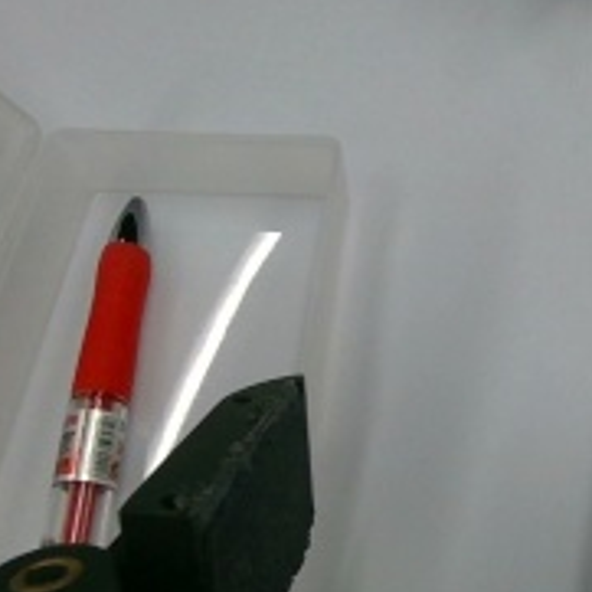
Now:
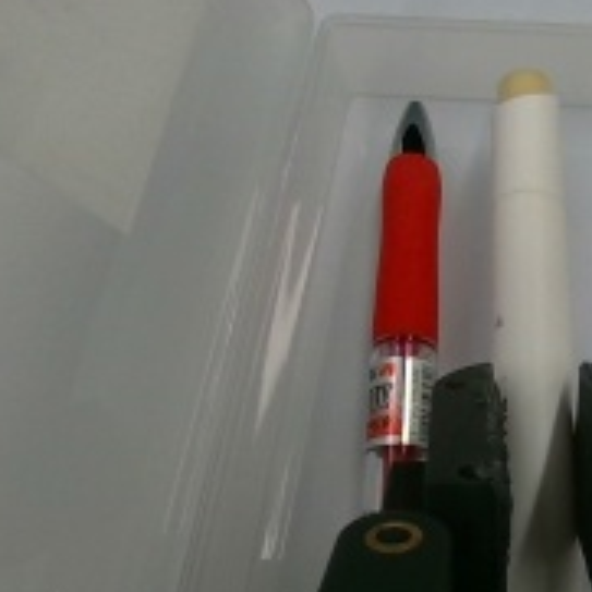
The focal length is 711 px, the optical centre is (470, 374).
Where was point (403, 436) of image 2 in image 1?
[80, 474]
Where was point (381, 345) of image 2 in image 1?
[75, 399]
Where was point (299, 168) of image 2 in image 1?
[39, 255]
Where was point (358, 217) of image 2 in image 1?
[89, 294]
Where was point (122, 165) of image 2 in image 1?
out of view
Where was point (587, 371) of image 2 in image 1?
on the gripper
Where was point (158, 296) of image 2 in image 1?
out of view
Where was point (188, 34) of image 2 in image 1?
out of view
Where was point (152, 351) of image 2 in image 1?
out of view
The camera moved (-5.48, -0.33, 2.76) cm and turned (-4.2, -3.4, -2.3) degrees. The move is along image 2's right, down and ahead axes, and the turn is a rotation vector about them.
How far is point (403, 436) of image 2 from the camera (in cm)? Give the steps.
In image 1: (80, 474)
Lens distortion: small
Corrected for the turn = (80, 474) rotated by (4.2, 3.4, 2.3) degrees = (133, 405)
Shift in x = 133 − 403 = -270 px
Pixels from centre = 133 − 470 = -337 px
Depth = (focal length × move right − pixels from centre × move ahead) ÷ shift = (711 × (-5.48) − (-337) × 2.76) ÷ (-270) = (-3896.28 − (-930.12)) ÷ (-270) = -2966.16 ÷ (-270) = 11.0 cm
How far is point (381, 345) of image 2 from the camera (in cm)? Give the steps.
In image 1: (75, 399)
Lens distortion: small
Corrected for the turn = (75, 399) rotated by (4.2, 3.4, 2.3) degrees = (129, 332)
Shift in x = 129 − 381 = -252 px
Pixels from centre = 129 − 470 = -341 px
Depth = (focal length × move right − pixels from centre × move ahead) ÷ shift = (711 × (-5.48) − (-341) × 2.76) ÷ (-252) = (-3896.28 − (-941.16)) ÷ (-252) = -2955.12 ÷ (-252) = 11.7 cm
